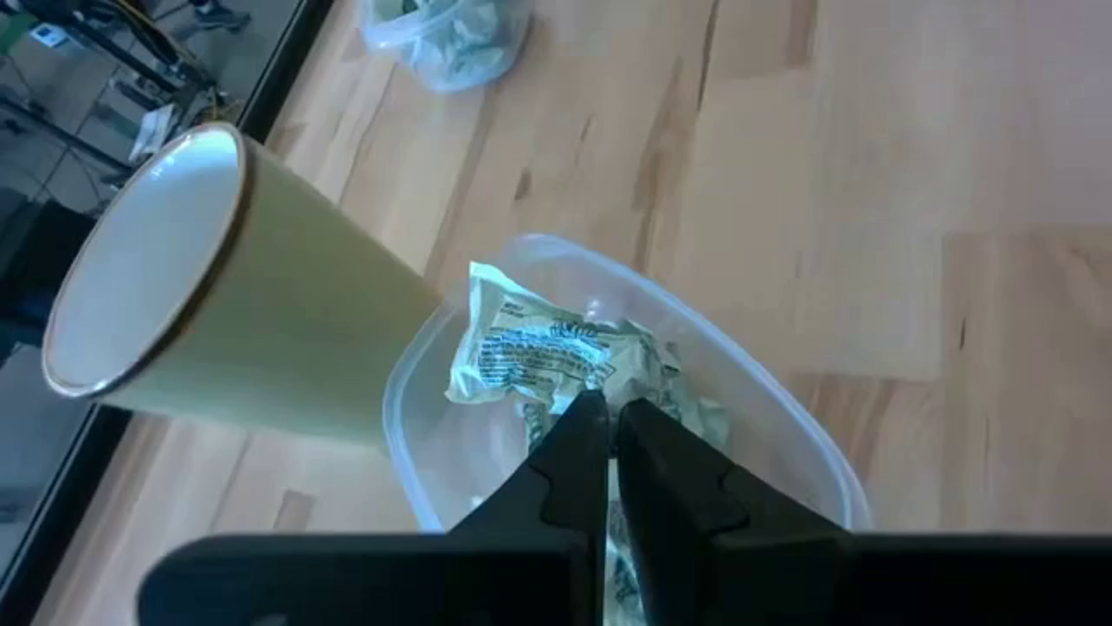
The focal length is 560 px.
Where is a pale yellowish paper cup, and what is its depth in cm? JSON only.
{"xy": [237, 315], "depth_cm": 15.6}
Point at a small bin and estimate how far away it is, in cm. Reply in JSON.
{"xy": [457, 37], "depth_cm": 29.4}
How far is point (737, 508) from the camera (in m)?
0.06
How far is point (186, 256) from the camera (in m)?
0.17
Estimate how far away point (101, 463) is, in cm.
35.8
